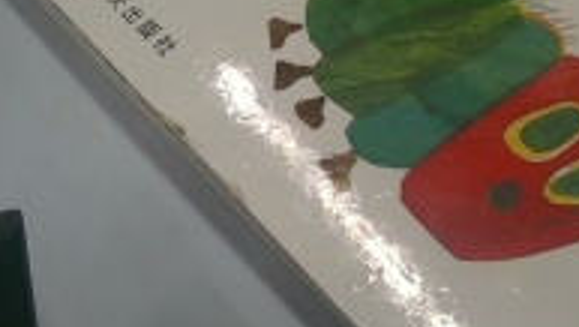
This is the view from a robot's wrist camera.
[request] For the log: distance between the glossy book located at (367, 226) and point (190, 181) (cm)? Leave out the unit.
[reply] 4.3
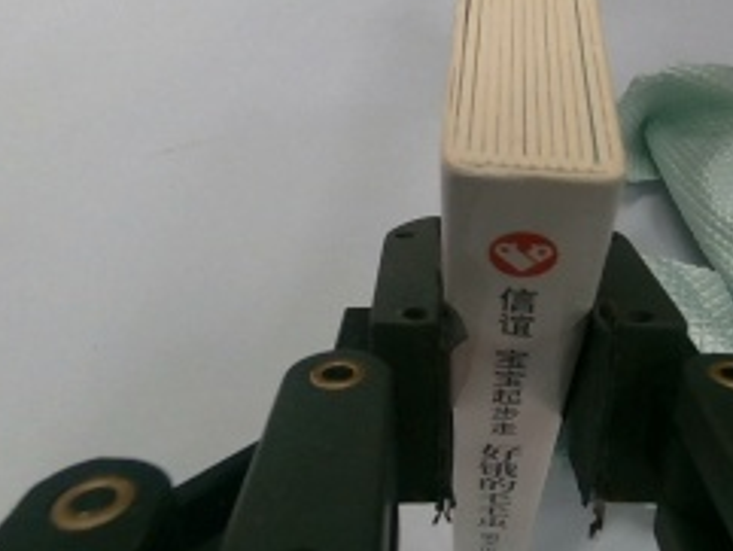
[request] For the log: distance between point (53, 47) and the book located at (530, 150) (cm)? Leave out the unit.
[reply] 29.8
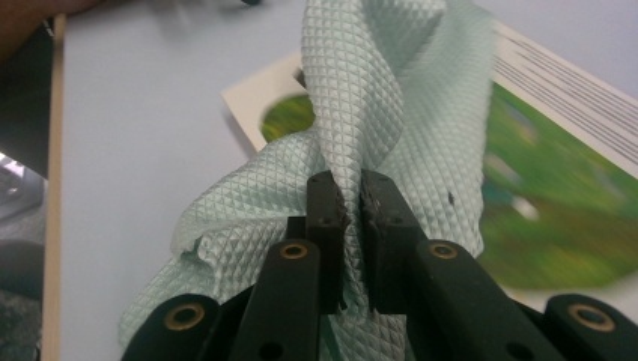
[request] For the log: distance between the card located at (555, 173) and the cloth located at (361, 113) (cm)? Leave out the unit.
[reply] 7.3
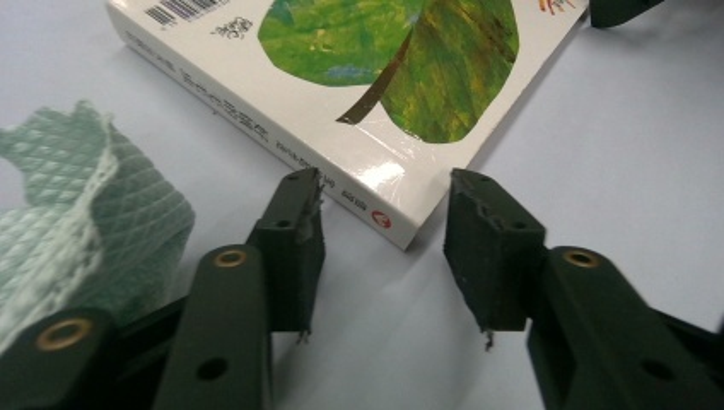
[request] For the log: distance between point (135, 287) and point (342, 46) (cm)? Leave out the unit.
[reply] 9.7
